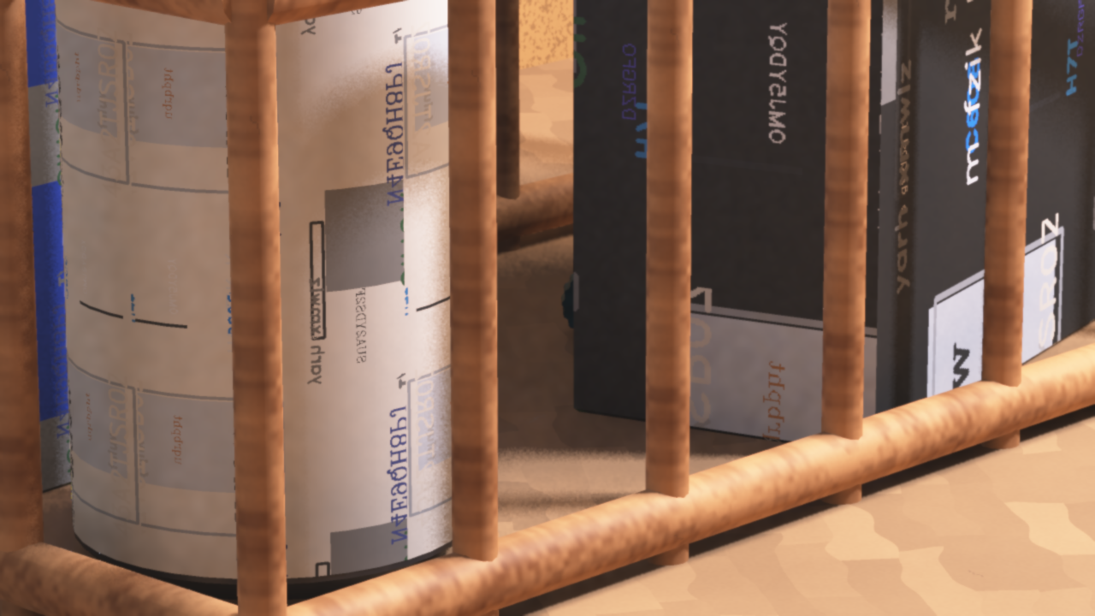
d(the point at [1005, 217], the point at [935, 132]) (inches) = 1
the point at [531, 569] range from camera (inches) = 25
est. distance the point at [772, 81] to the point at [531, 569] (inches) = 5
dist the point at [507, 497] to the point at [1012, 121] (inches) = 4
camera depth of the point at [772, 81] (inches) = 28
